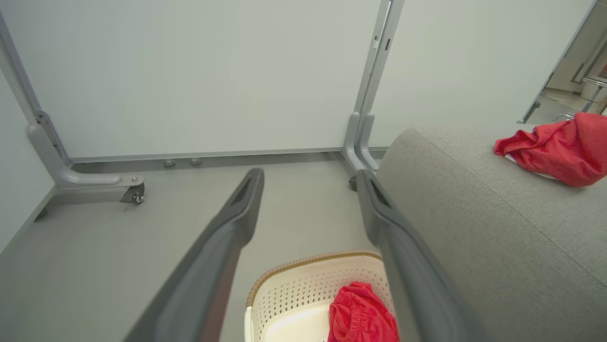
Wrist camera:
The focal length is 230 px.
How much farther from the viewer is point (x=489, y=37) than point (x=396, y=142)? 8.7 inches
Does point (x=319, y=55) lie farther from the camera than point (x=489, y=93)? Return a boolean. false
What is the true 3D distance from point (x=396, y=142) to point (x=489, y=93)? 29.3 inches
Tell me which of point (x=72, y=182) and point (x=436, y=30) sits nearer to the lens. point (x=72, y=182)
